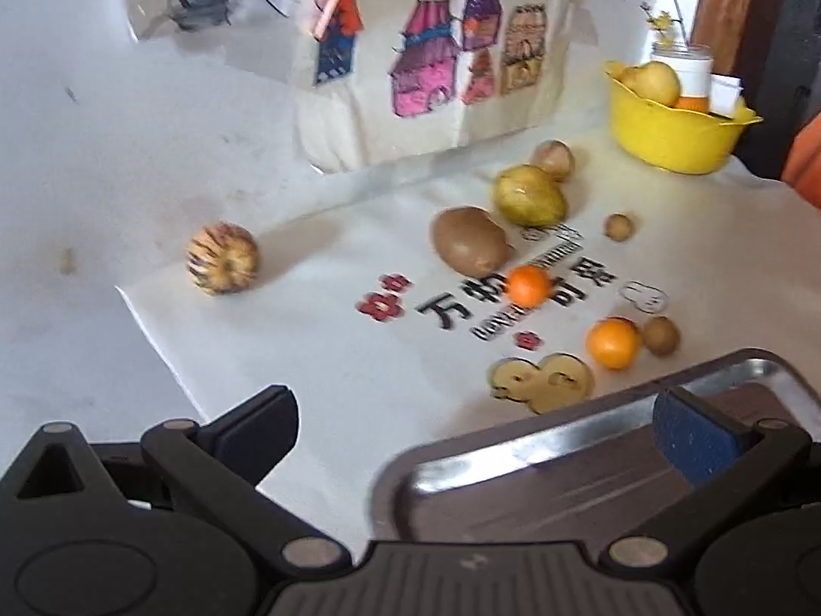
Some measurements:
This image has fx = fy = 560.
Would turning the camera to the left make the striped melon drift toward the edge of the frame?
A: no
B: yes
Answer: A
Does the right side of the frame lie nearer to the yellow bowl near 677,127 than the left side does?
A: yes
B: no
Answer: A
To switch this shot from landscape to portrait, suppose you rotate it a quarter turn to the right, clockwise. Would the green-yellow mango then sit below or above the striped melon?
A: below
B: above
Answer: A
